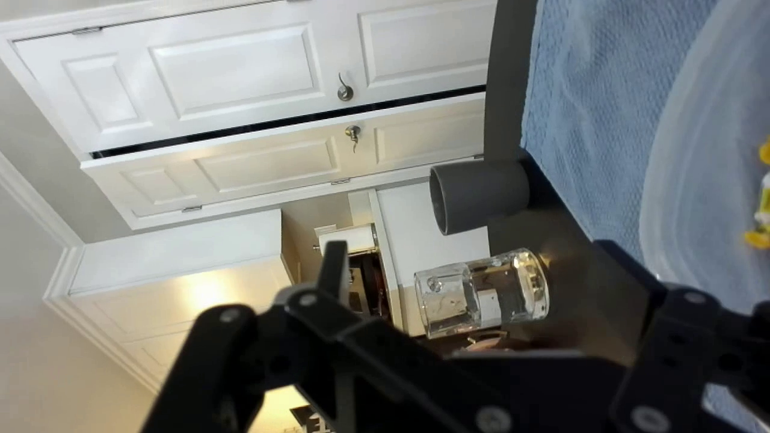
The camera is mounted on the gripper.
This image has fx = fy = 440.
How broad is the matte grey cylindrical mug at (479, 188)?
(1) 2.0 centimeters
(2) 8.0 centimeters
(3) 4.0 centimeters
Answer: 2
Give me a length estimate for the matte grey cylindrical mug at (479, 188).
(1) 5.6 centimeters
(2) 2.6 centimeters
(3) 12.3 centimeters
(4) 1.2 centimeters
Answer: 3
